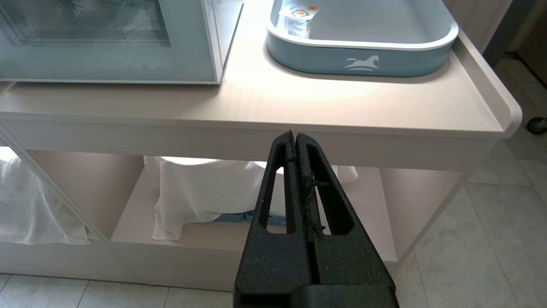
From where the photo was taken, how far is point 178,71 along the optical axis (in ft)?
1.58

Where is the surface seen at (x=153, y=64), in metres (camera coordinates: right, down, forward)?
(-0.190, -0.141, 0.475)

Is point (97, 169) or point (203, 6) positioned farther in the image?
point (97, 169)

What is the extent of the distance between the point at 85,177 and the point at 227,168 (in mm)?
364

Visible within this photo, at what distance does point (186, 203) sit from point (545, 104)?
225.0 centimetres

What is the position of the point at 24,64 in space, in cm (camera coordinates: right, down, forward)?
(-40.6, -14.6, 48.5)

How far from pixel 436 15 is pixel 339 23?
0.19 metres

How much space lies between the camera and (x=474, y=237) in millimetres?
1296

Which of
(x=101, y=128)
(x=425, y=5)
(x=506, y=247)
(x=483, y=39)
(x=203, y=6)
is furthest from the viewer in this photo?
(x=506, y=247)

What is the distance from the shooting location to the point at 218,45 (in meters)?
0.48

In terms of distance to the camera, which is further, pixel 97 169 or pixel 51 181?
pixel 97 169

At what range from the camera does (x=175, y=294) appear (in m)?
1.14

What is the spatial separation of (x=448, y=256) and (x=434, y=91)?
3.343 ft

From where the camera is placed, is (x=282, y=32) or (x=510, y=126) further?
(x=282, y=32)

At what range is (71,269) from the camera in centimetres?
108.0

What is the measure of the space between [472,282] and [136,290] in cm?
133.0

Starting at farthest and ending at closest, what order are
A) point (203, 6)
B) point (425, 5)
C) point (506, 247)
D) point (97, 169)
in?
point (506, 247), point (97, 169), point (425, 5), point (203, 6)

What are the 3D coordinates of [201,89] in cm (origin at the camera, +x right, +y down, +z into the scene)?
(-12.1, -10.7, 50.6)

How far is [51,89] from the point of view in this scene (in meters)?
0.51

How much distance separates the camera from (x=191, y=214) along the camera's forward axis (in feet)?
2.80

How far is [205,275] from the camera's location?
1.01 m

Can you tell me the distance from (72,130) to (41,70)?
10.8 cm

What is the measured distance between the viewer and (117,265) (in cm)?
100.7
